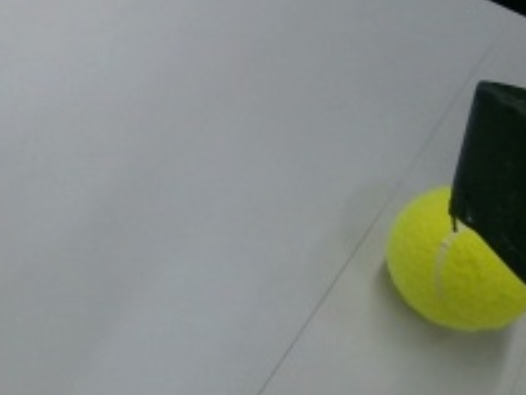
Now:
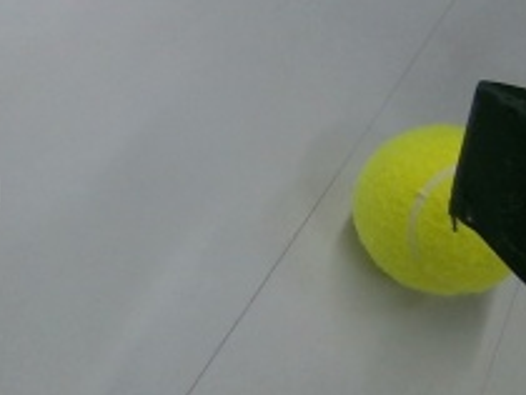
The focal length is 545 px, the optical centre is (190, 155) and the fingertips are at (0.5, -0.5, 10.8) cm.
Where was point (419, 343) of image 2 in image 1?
[446, 373]
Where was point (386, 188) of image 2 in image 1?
[415, 238]
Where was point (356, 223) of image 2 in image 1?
[390, 268]
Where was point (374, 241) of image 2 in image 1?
[405, 282]
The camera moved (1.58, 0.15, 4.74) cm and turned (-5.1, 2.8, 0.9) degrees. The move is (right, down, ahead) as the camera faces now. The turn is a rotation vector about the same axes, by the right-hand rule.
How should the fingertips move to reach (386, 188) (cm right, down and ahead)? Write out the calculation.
Same point in image 1: (415, 238)
Lens distortion: small
With the camera's turn undone = (415, 238) rotated by (5.1, -2.8, -0.9) degrees = (383, 185)
Shift in x = 383 - 386 = -3 px, too small to triangulate
Depth by eye ≈ 20.1 cm
Right of the camera = (x - centre x) * depth / focal length = (386 - 190) * 20.1 / 545 = 7.2 cm
Down from the camera = (y - centre y) * depth / focal length = (188 - 155) * 20.1 / 545 = 1.2 cm
From the fingertips = (right, down, depth) - fingertips = (7.2, 1.2, 20.1) - (0.5, -0.5, 10.8) = (6.7, 1.7, 9.3) cm
Would closing now pinch that exact spot? no
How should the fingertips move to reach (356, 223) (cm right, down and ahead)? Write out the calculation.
Same point in image 1: (390, 268)
Lens distortion: small
With the camera's turn undone = (390, 268) rotated by (5.1, -2.8, -0.9) degrees = (359, 214)
Shift in y = 214 - 223 = -9 px, too small to triangulate
Depth by eye ≈ 22.0 cm
Right of the camera = (x - centre x) * depth / focal length = (356 - 190) * 22.0 / 545 = 6.7 cm
Down from the camera = (y - centre y) * depth / focal length = (223 - 155) * 22.0 / 545 = 2.7 cm
From the fingertips = (right, down, depth) - fingertips = (6.7, 2.7, 22.0) - (0.5, -0.5, 10.8) = (6.2, 3.2, 11.2) cm
Would closing now pinch that exact spot? no
